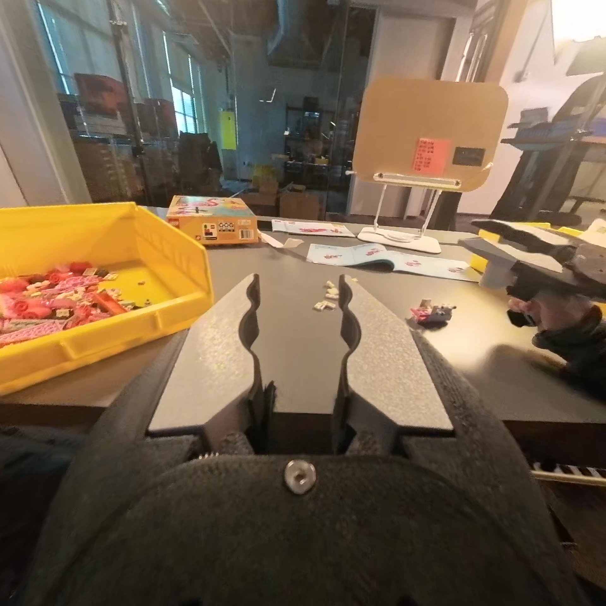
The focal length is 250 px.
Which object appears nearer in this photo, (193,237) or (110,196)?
(193,237)

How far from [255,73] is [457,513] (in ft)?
18.326

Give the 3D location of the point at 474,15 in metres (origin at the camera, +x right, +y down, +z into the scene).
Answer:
(2.150, -3.605, 3.193)

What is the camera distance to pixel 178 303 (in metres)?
0.282

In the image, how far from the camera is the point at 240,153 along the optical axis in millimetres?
4512

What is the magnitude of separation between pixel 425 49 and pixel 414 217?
6.983 ft

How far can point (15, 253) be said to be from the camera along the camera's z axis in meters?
0.374

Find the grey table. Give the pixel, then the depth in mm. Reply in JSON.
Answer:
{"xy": [295, 328], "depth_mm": 345}

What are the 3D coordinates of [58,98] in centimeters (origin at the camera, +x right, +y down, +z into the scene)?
(-257.7, -215.7, 268.4)

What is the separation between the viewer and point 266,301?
399 millimetres

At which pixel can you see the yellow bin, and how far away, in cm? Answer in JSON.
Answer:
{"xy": [98, 262], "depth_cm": 44.5}

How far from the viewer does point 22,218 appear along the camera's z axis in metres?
0.367

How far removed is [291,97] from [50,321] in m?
5.084

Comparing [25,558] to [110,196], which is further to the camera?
[110,196]

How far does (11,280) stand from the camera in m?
0.349

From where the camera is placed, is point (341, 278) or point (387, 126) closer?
point (341, 278)

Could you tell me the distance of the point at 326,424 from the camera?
0.793 ft

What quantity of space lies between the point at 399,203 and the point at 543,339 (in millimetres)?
4483

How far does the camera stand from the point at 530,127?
6.660 ft
